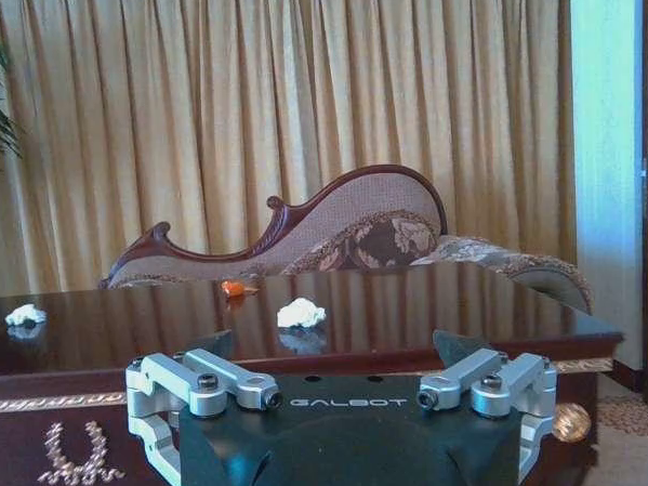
What is the Euclidean distance between the spot at pixel (135, 153) and the spot at pixel (294, 183)?
1: 0.6 meters
2: 1.0 meters
3: 0.4 meters
4: 1.5 meters

2

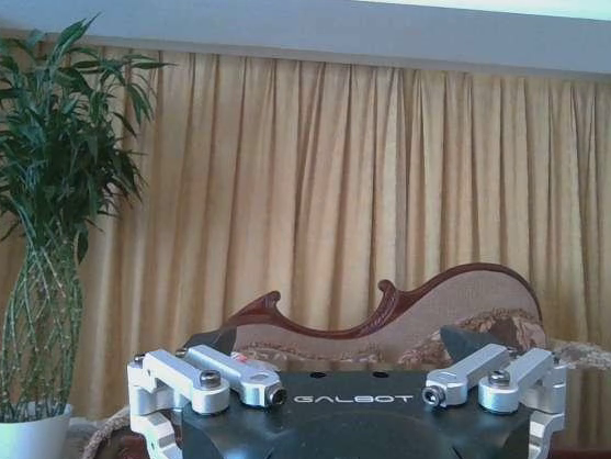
What is the Euclidean distance between the spot at pixel (323, 232) and the spot at pixel (75, 222)?
1: 0.9 meters
2: 1.4 meters

2

